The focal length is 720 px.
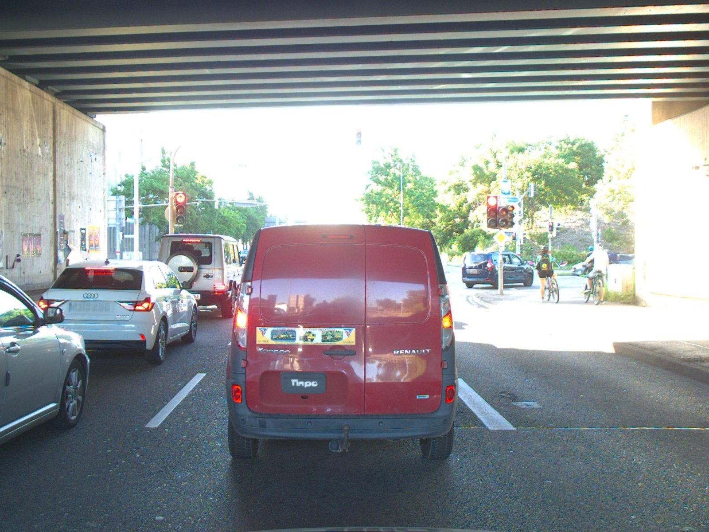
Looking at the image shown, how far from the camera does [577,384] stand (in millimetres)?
9097

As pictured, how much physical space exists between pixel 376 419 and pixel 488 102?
14.8 meters

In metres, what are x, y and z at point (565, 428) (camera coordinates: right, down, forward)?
(1.98, 1.45, 6.75)

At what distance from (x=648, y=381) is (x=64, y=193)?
13403 millimetres

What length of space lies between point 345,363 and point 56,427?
288 centimetres

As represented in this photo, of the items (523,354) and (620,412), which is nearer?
(620,412)

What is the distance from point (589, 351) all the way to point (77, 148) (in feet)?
42.3

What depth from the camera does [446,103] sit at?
60.9 feet

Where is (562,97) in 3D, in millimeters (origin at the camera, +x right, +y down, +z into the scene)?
(5306, -4118, 18366)

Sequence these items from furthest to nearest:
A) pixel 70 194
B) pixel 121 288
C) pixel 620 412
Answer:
pixel 70 194
pixel 121 288
pixel 620 412

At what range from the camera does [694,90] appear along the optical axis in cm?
1716

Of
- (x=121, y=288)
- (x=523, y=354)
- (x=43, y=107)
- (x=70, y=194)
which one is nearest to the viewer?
(x=121, y=288)

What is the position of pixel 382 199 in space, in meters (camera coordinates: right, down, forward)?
(2.85, -6.39, 72.33)

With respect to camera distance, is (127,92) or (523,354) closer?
(523,354)

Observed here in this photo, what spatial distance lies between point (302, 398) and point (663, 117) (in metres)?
17.1

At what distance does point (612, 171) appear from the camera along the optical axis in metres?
53.8

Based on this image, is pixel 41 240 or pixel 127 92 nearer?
pixel 41 240

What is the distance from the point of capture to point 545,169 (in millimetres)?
69247

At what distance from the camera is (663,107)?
19.1 meters

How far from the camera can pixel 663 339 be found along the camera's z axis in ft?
40.2

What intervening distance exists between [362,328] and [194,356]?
6553mm

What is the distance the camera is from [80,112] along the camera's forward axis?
705 inches

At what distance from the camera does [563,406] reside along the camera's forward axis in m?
7.60
